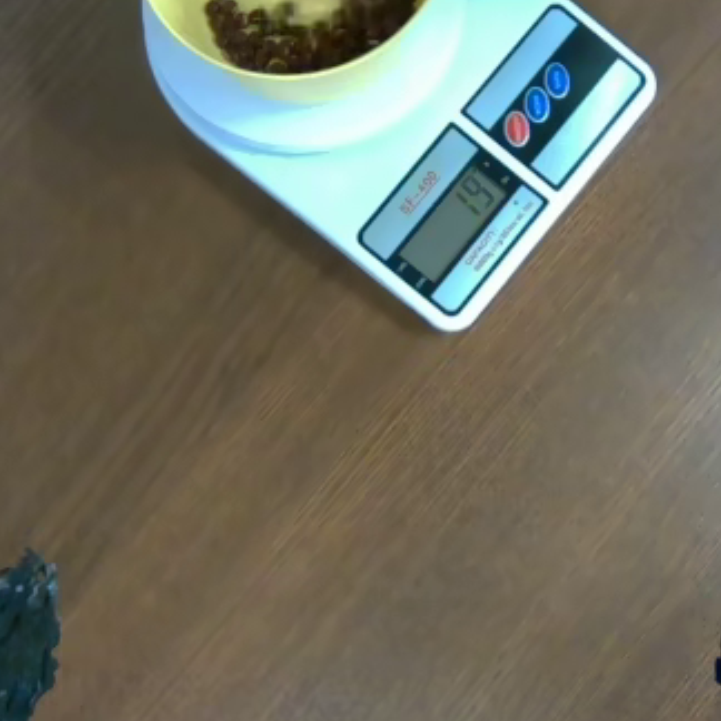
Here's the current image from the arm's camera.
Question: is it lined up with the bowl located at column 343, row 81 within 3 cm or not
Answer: nope

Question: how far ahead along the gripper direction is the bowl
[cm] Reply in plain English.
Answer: 22.2 cm in the pointing direction.

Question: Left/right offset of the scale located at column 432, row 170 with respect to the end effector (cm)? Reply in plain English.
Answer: My estimate is 1.4 cm right.

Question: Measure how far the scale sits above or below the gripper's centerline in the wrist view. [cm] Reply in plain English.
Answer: Looks like 0.7 cm up.

